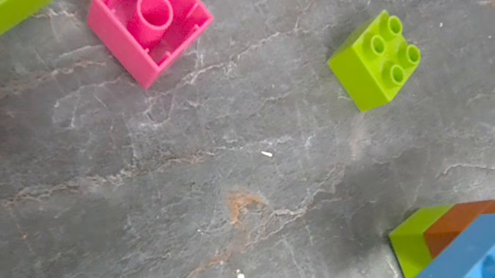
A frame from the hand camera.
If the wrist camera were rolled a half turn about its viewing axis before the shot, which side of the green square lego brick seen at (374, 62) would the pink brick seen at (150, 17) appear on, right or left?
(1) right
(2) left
1
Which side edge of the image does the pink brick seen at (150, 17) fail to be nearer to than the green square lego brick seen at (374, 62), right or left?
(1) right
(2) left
1
